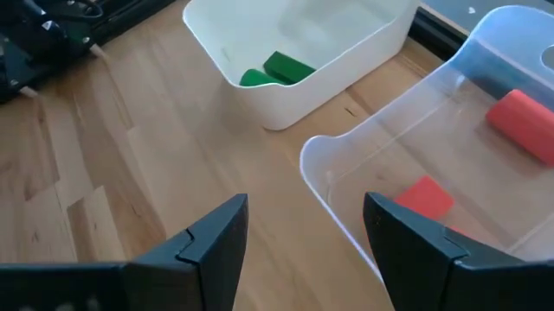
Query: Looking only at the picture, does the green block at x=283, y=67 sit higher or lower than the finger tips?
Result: In the picture, the green block at x=283, y=67 appears higher than the finger tips.
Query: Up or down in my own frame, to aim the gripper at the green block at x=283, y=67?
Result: In the gripper's frame, the vertical direction toward the green block at x=283, y=67 is up.
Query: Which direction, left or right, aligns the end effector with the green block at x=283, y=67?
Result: To grasp the green block at x=283, y=67, the jaws have to slide left.
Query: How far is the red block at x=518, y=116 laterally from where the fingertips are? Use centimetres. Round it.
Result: Taken left-right from the claw, the red block at x=518, y=116 is located 17 cm to the right.
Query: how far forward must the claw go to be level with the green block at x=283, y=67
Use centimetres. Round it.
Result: The forward offset of the green block at x=283, y=67 from the gripper's fingertips along the gripper's axis is 21 cm.
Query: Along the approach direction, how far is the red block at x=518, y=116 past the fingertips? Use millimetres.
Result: Measured along the approach axis, the fingertips are short of the red block at x=518, y=116 by 119 mm.
